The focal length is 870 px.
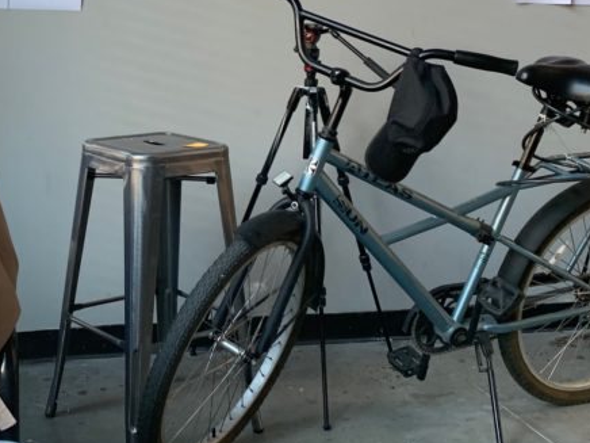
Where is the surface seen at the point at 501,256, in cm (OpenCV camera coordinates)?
(70, 11, 317)

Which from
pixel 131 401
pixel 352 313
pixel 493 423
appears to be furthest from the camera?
pixel 352 313

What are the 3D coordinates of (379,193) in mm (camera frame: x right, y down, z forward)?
(279, -102, 3020)

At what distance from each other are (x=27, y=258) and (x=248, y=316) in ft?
2.85

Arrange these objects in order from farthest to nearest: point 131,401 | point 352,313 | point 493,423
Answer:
point 352,313
point 493,423
point 131,401

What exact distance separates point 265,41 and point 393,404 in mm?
1175

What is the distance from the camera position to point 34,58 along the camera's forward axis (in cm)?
256

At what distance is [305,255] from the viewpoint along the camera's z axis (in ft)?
7.19

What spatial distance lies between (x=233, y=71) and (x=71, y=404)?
3.73 ft

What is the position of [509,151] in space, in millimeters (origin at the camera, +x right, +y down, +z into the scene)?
(736, -253, 3156)

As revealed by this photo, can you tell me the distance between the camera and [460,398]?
2.78 m

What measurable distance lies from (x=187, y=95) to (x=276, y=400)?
0.97 m

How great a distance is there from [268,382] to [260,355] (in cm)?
10

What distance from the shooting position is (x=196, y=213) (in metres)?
2.84

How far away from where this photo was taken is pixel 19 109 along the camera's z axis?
259 cm

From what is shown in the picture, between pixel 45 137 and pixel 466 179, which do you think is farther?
pixel 466 179

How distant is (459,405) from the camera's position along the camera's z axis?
2.73 metres

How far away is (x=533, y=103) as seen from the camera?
315 cm

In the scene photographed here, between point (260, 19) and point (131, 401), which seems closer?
point (131, 401)

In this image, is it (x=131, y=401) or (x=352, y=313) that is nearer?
(x=131, y=401)

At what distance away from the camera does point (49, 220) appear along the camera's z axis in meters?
2.70

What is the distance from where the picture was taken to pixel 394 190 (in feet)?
7.54

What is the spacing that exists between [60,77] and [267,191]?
0.77 metres
